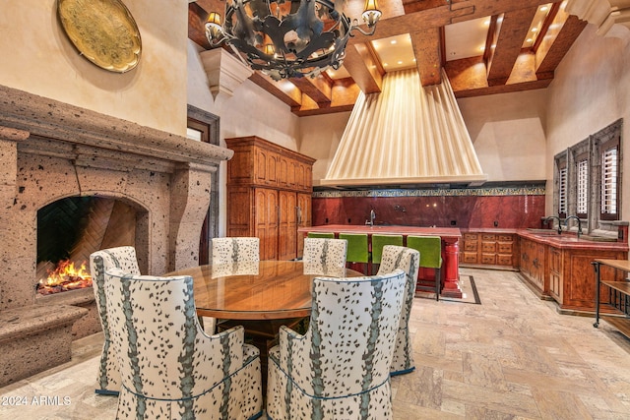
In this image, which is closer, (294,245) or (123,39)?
(123,39)

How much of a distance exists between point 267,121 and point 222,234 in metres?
2.71

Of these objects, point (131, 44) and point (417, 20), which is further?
point (417, 20)

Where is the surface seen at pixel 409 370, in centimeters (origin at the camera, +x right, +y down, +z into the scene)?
(67, 114, 229)

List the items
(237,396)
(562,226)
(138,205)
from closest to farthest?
(237,396) < (138,205) < (562,226)

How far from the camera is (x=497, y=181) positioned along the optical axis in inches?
261

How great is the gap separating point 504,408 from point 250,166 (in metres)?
4.55

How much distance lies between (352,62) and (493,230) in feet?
13.4

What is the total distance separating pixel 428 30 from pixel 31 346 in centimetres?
529

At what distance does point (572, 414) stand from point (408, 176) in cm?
449

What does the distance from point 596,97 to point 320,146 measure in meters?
5.29

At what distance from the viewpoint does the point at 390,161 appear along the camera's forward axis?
619cm

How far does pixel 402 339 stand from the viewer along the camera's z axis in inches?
89.0

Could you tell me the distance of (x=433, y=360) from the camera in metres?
2.48

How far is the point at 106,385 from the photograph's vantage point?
77.8 inches

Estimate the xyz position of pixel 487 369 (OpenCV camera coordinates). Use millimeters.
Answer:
(1253, 1156, 2342)

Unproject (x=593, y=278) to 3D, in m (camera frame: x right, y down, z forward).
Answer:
(2.94, 0.73, 3.42)

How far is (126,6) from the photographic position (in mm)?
2926

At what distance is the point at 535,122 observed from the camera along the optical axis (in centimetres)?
643

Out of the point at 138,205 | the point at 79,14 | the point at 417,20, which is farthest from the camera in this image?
the point at 417,20

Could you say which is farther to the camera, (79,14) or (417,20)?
(417,20)

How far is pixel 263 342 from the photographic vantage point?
2139 millimetres

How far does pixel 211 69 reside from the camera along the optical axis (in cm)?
506
